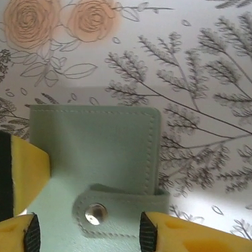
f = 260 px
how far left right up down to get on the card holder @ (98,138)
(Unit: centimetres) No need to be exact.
Right 1 cm; up 1 cm.

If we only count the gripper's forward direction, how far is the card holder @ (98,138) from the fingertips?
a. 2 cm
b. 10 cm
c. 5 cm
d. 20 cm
c. 5 cm

